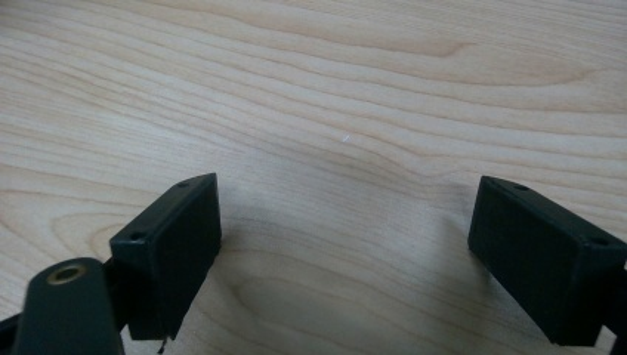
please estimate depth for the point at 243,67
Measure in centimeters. Around 13.9 centimeters
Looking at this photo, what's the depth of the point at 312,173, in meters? Around 0.115 meters
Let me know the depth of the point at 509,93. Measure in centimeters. Around 13.1 centimeters
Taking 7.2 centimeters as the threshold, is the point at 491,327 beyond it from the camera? Yep
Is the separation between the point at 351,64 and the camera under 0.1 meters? Nope
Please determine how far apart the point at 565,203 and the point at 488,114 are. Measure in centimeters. Around 4.2 centimeters
